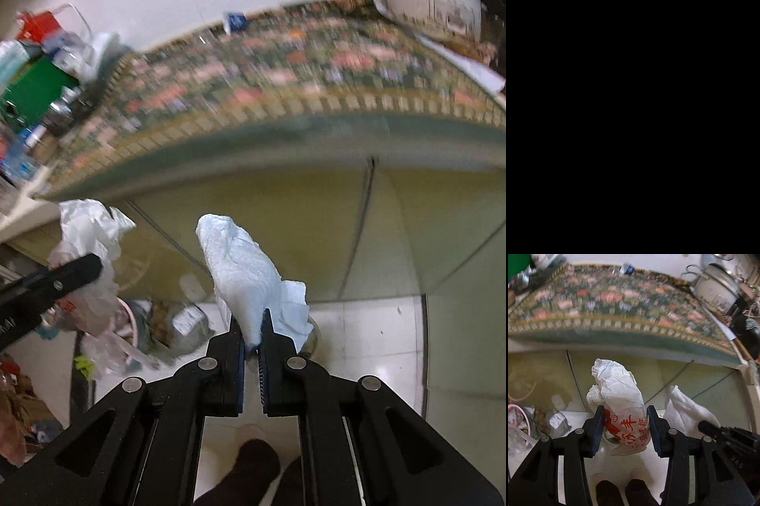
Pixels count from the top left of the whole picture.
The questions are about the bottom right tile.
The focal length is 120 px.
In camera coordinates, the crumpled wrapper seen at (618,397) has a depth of 0.107 metres.
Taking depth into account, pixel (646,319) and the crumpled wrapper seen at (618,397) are 0.172 metres apart.
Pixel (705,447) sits 0.056 metres from the camera.
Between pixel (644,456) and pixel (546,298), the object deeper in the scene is pixel (644,456).
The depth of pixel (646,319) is 0.210 metres.
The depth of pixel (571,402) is 0.574 metres.
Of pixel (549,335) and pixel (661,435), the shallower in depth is pixel (661,435).
